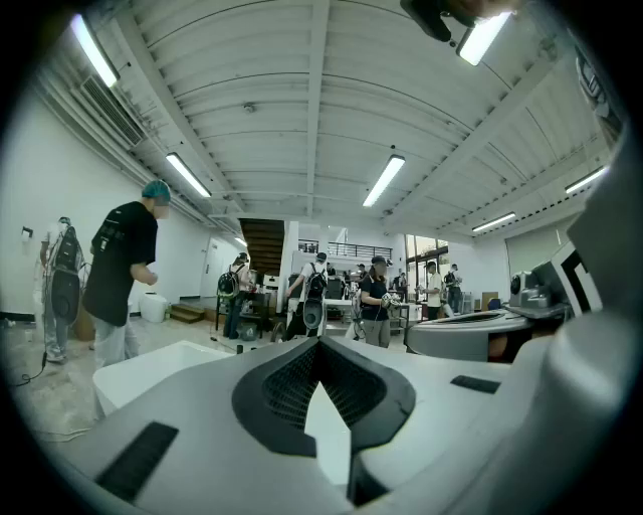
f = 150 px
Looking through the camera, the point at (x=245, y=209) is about 132.8 in away.
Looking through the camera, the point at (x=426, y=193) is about 85.1 in away.
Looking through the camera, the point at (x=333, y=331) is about 119.0 in away.
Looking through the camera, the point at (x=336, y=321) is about 135.6 in away.
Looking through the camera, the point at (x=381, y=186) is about 79.0 in away.
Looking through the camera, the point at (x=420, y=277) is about 204.0 in away.
